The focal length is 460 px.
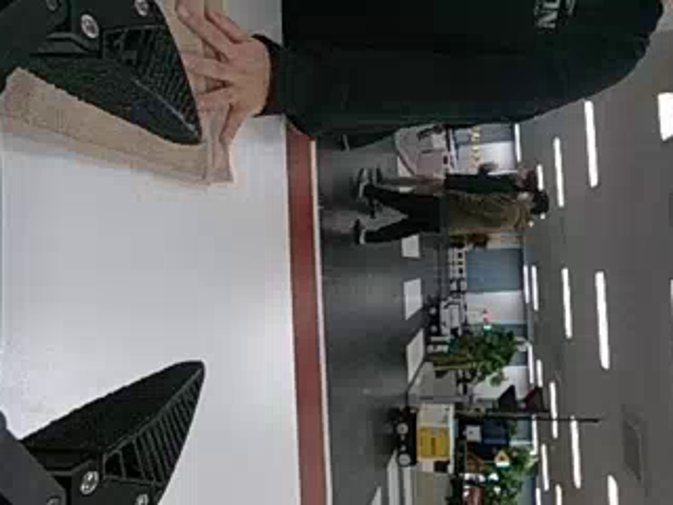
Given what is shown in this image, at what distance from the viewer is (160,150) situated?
0.42 metres

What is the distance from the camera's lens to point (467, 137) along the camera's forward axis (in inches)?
325.74

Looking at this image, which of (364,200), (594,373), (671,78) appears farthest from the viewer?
(594,373)

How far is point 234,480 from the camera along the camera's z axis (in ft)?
1.66

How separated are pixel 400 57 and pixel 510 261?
10.84 meters

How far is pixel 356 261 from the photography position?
13.898 feet

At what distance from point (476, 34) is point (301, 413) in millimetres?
2550

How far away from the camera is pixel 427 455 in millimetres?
5306

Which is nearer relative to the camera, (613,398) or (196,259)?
(196,259)

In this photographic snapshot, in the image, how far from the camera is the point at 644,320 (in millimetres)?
4314

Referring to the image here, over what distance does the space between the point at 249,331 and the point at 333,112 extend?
0.997ft

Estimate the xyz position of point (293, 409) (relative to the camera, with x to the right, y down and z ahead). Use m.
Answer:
(-0.059, 0.222, 0.657)

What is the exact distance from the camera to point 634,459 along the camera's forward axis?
470.7cm

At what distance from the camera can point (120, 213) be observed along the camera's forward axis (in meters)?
0.37

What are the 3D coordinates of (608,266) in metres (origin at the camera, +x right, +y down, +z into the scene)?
(3.456, 0.174, 5.467)

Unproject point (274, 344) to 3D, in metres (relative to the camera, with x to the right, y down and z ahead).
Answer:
(-0.080, 0.121, 0.617)

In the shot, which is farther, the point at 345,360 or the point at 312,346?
the point at 345,360

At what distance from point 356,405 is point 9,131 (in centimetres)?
395.9

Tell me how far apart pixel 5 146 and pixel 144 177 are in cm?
11.7

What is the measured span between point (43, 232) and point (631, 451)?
20.046 feet

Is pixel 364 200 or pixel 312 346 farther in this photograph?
pixel 364 200

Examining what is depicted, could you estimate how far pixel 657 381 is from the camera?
4069 millimetres

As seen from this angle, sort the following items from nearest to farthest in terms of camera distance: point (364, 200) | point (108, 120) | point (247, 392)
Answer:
point (108, 120)
point (247, 392)
point (364, 200)
